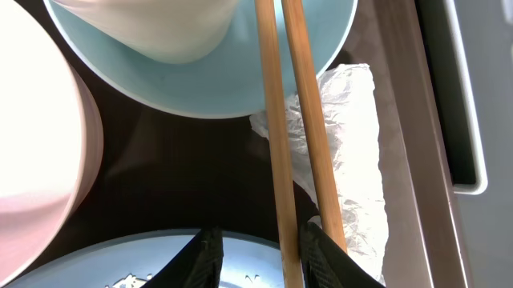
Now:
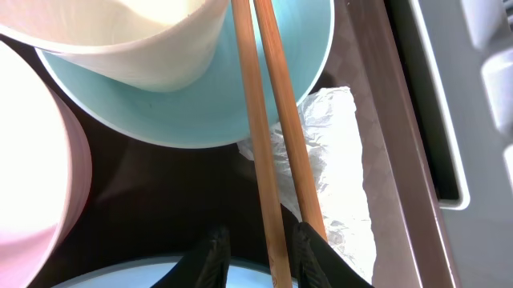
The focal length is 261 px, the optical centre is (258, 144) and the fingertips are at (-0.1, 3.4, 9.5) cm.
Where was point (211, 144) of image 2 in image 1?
[223, 115]
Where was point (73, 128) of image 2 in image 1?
[86, 99]
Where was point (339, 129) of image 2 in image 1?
[357, 107]
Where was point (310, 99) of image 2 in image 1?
[328, 75]
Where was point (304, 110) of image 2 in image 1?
[320, 87]
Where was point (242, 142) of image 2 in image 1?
[255, 118]
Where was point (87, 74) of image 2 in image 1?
[98, 36]
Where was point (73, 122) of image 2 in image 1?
[85, 92]
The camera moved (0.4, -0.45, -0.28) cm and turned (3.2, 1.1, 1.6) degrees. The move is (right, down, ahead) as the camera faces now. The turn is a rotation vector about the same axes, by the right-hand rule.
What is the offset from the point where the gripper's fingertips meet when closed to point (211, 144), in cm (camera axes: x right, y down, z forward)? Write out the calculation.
In image 1: (223, 115)
Lens distortion: small
Corrected for the turn = (223, 115) rotated by (-3.2, -1.1, -1.6) degrees = (217, 131)
Shift in y = 131 - 144 = -13 px
Pixels from centre = 131 - 144 = -13 px
Depth = (focal length × move down - pixels from centre × move ahead) / shift = (261 × (-0.45) - (-13) × (-0.28)) / (-13) = (-117.45 - 3.64) / (-13) = -121.09 / (-13) = 9.3 cm
Right of the camera = (x - centre x) × depth / focal length = (211 - 258) × 9.3 / 261 = -1.7 cm
Down from the camera = (y - centre y) × depth / focal length = (144 - 144) × 9.3 / 261 = 0.0 cm
Offset = (right, down, depth) - fingertips = (-1.7, 0.0, 9.3) - (-0.1, 3.4, 9.5) = (-1.6, -3.4, -0.2) cm
Would the fingertips close on that exact spot? no
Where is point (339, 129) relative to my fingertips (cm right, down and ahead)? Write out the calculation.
In image 1: (357, 107)
Lens distortion: small
Corrected for the turn = (357, 107) rotated by (-3.2, -1.1, -1.6) degrees = (350, 119)
Shift in x = 350 - 339 = 11 px
Pixels from centre = 350 - 258 = 92 px
Depth = (focal length × move right - pixels from centre × move ahead) / shift = (261 × 0.4 - 92 × (-0.28)) / 11 = (104.4 - (-25.76)) / 11 = 130.16 / 11 = 11.8 cm
Right of the camera = (x - centre x) × depth / focal length = (339 - 258) × 11.8 / 261 = 3.7 cm
Down from the camera = (y - centre y) × depth / focal length = (129 - 144) × 11.8 / 261 = -0.7 cm
Offset = (right, down, depth) - fingertips = (3.7, -0.7, 11.8) - (-0.1, 3.4, 9.5) = (3.8, -4.1, 2.3) cm
Would the fingertips close on that exact spot? no
